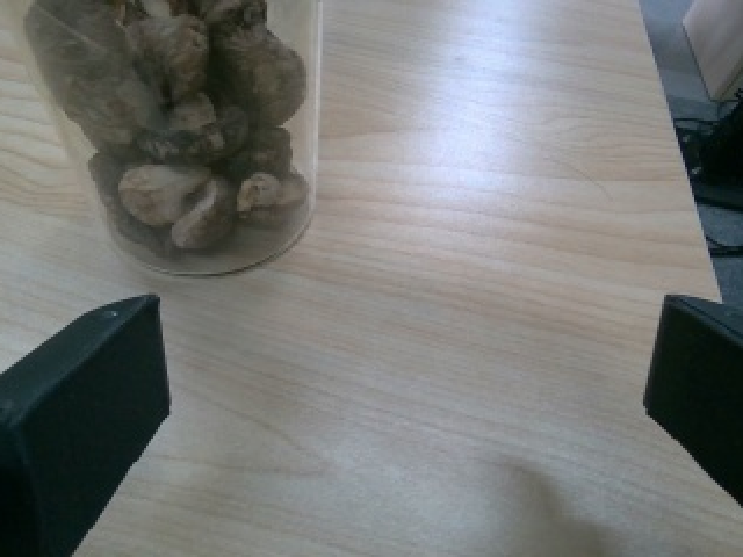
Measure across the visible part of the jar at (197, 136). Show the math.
Physical size ≈ 5.9 cm
Edges: (61, 136), (316, 136)
Size in the image = 316 - 61 = 255 px
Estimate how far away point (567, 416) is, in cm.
12.1
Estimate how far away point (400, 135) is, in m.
0.185
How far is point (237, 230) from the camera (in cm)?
13.1
